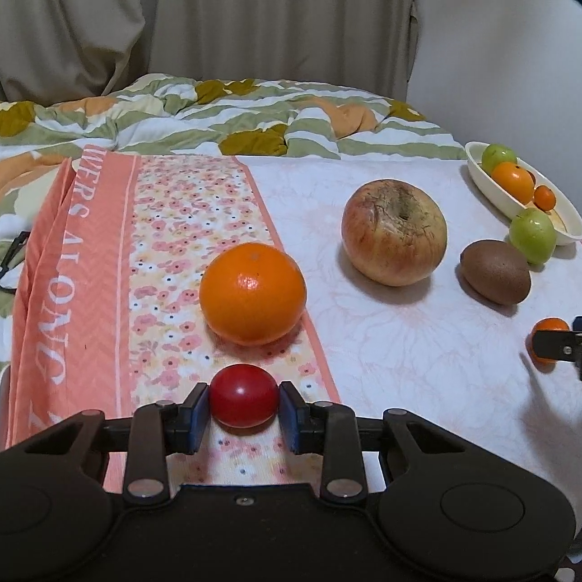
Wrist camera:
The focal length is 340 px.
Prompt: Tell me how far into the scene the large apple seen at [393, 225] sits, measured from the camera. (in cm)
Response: About 18.0 centimetres from the camera.

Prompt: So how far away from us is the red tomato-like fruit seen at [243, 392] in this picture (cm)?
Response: The depth is 14.1 centimetres.

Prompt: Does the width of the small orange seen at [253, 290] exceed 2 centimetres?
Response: Yes.

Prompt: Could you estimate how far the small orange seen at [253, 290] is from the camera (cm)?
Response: That's 16.5 centimetres.

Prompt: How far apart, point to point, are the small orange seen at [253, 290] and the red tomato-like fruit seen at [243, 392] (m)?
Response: Roughly 0.051 metres.

